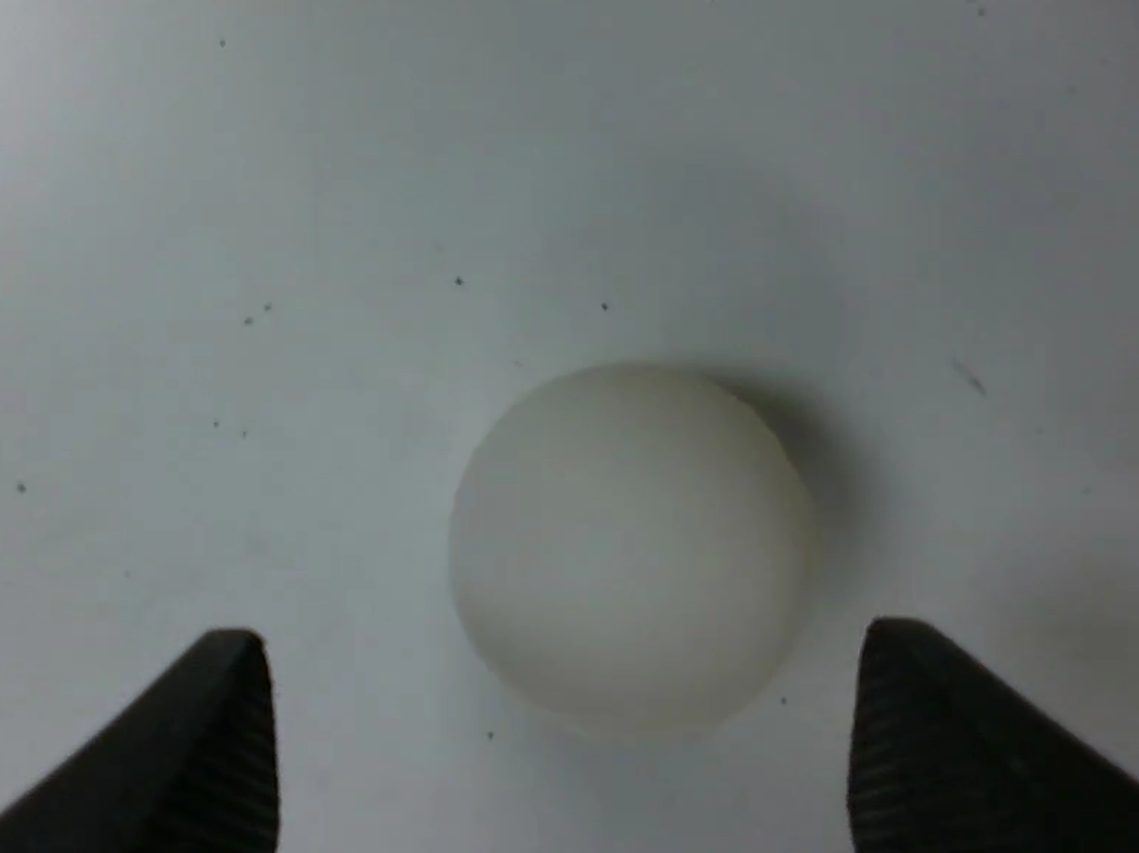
[request] Would you say the table tennis ball is wider than 3.2 cm?
[reply] yes
[request] How far is the table tennis ball from me, looking through this camera? Measure in cm.
[reply] 16.3 cm
